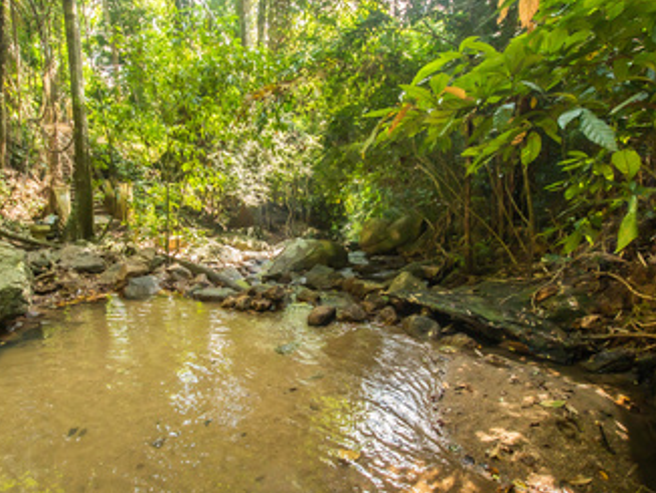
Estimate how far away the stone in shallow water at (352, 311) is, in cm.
474.6
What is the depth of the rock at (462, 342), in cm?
379.9
